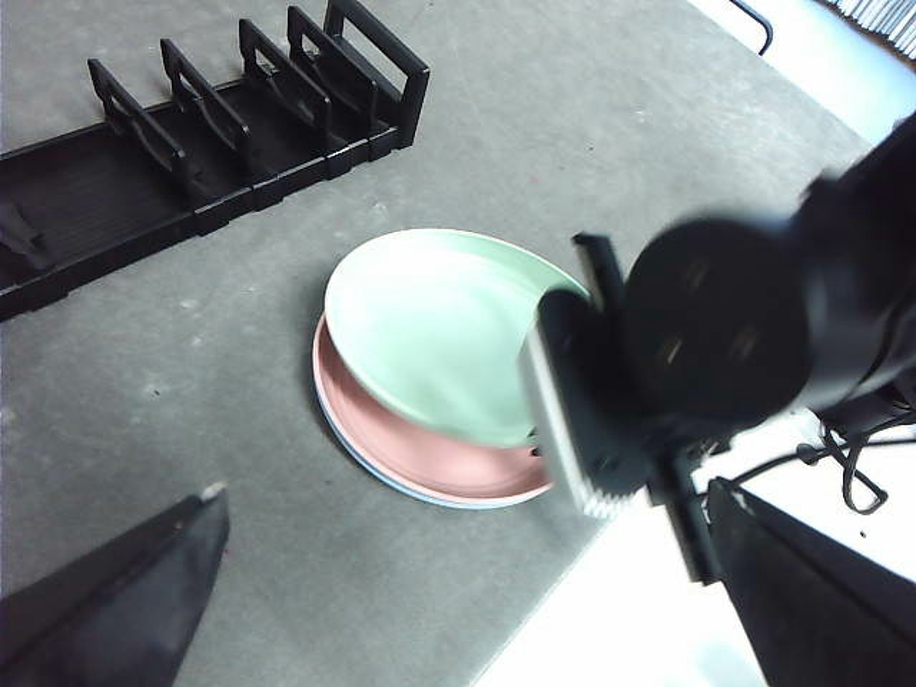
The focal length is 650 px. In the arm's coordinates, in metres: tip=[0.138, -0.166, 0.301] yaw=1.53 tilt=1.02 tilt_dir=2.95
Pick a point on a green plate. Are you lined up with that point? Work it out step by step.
Green plate: pixel (428, 331)
Going straight down, the gripper lands: below the image
Error right in the image ≈ 0.030 m
Error up in the image ≈ 0.229 m
Image right, in the arm's axes = (cos(yaw), sin(yaw)) = (cos(1.53), sin(1.53)) = (0.041, 0.999)
Image up, in the arm's axes = (-sin(yaw), cos(yaw)) = (-0.999, 0.041)
Move = error right * image right + error up * image up = 0.030 * (0.041, 0.999) + 0.229 * (-0.999, 0.041) = (-0.228, 0.039) m
Goal = tip + move = (0.138, -0.166) + (-0.228, 0.039) = (-0.090, -0.127) m
Length of the move = sqrt((-0.228)^2 + 0.039^2) = 0.231 m
Lined up (within 0.02 m)? 0.231 >= 0.02, so no
